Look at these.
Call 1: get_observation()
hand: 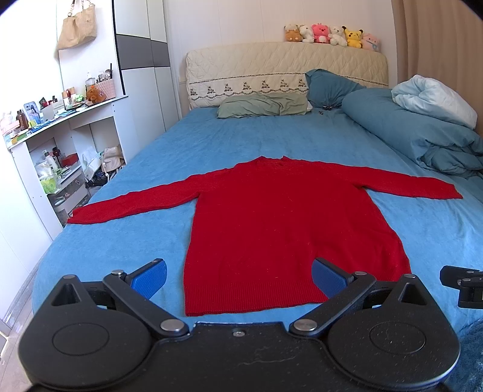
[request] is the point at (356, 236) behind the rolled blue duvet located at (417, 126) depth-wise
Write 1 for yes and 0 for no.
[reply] 0
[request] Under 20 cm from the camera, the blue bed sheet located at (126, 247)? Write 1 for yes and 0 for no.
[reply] 0
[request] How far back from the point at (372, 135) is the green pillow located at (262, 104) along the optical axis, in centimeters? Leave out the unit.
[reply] 46.8
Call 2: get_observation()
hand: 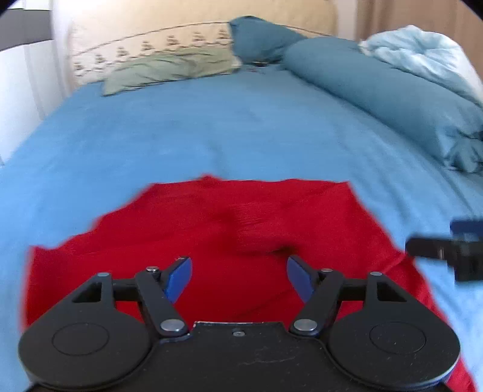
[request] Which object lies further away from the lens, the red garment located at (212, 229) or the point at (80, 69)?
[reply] point at (80, 69)
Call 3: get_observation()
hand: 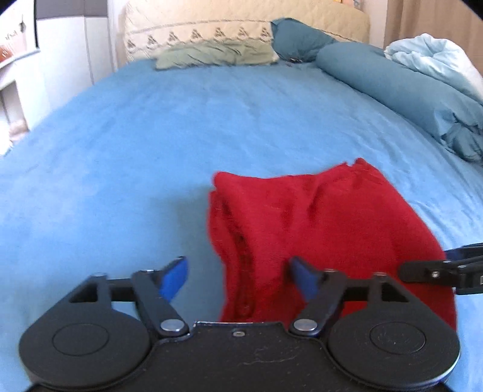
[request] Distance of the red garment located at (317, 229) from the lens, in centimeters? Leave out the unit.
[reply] 18.9
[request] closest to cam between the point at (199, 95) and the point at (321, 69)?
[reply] point at (199, 95)
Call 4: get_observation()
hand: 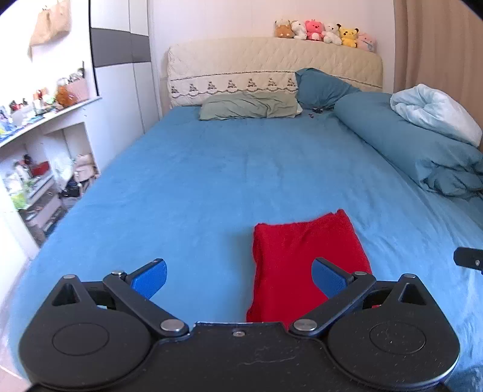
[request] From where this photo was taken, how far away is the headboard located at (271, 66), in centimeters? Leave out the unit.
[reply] 144.7
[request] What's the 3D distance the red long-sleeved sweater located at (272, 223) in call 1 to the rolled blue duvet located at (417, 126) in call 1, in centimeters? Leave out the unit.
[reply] 72.5
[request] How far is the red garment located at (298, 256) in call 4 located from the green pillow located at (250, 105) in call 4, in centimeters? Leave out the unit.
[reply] 117.1
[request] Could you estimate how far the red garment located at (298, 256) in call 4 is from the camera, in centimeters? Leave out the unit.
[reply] 40.7
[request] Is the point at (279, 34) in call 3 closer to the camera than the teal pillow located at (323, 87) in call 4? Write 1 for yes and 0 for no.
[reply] 1
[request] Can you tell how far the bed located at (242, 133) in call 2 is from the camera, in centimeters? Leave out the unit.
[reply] 45.3
